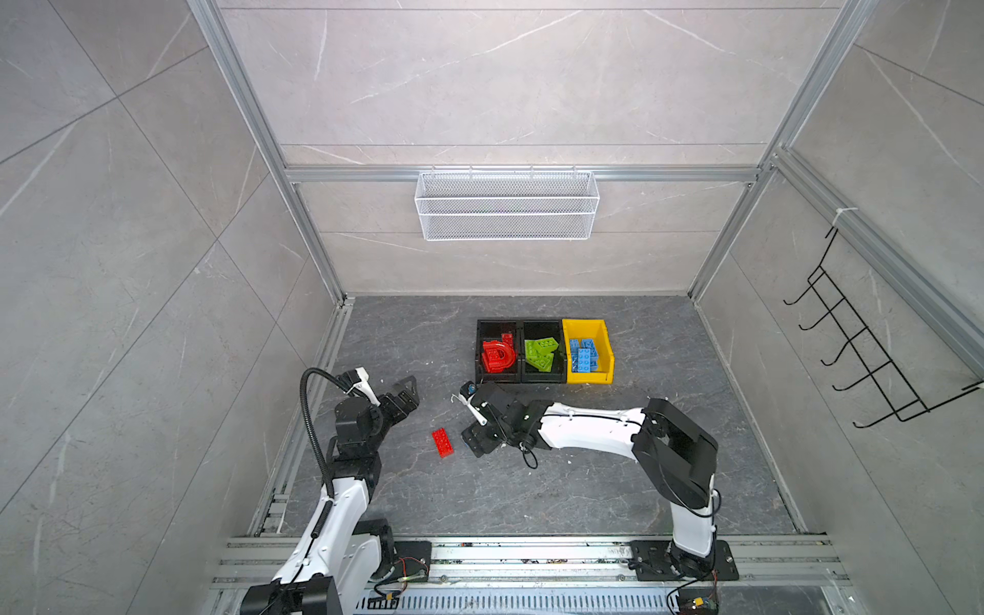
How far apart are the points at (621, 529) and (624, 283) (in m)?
0.75
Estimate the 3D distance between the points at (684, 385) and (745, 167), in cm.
58.1
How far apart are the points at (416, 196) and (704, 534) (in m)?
0.86
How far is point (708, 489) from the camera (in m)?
0.49
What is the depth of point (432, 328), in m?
1.14
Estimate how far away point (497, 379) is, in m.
0.99
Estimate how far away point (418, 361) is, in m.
1.06
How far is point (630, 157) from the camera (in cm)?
91.8
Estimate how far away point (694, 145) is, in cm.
90.3
